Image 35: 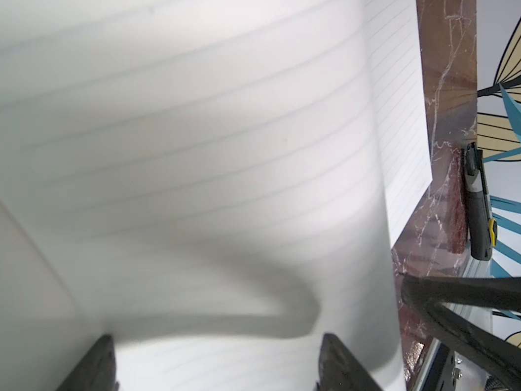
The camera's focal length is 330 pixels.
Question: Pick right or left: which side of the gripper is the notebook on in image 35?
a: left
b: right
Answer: a

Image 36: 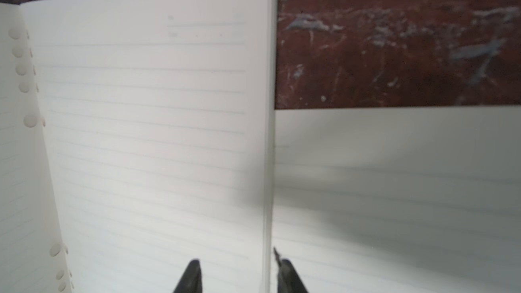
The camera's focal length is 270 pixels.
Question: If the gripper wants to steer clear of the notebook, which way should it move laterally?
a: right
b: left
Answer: a

